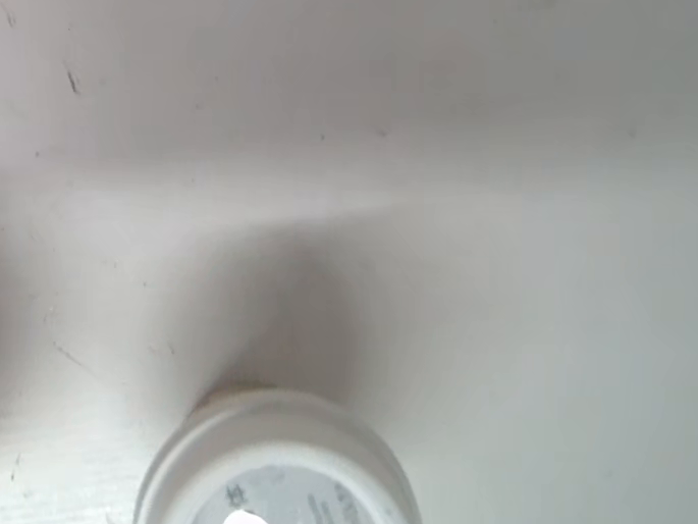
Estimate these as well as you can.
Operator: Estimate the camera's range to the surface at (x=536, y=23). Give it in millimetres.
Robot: 260
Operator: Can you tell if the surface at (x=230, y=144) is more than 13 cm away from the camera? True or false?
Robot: True
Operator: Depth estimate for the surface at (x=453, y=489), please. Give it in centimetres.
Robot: 26.4
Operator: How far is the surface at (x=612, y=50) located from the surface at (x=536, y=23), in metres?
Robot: 0.027
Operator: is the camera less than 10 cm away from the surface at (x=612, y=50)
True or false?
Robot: False
